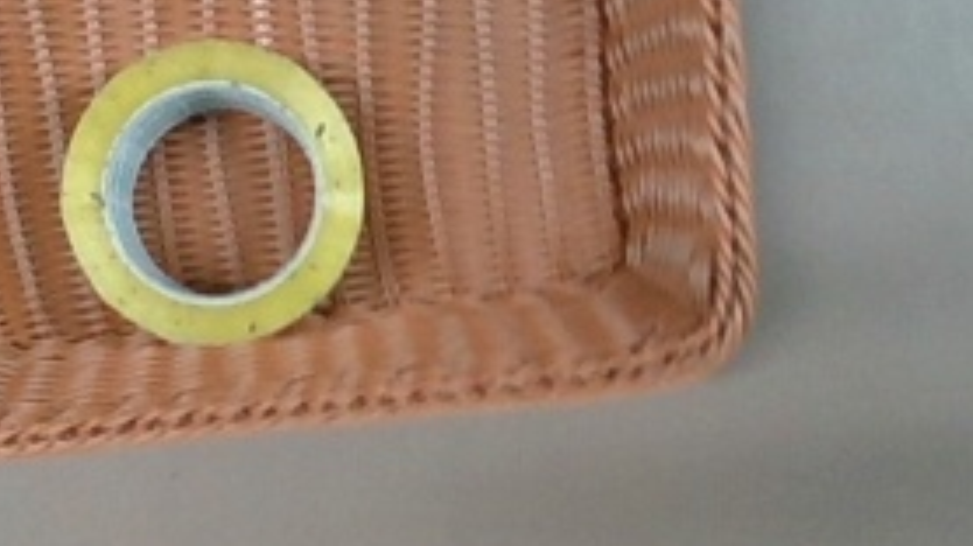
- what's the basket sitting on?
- A plain grey surface.
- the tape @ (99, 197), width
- 4.4 in
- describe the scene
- A roll of yellowish tape with a grey core sits in a brown woven basket, near the basket's lower edge. Only one corner of the basket is in view, and it rests on a plain grey surface. No gripper fingers are visible.
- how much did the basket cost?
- Can't tell from a photo.
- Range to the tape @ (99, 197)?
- 19.7 in
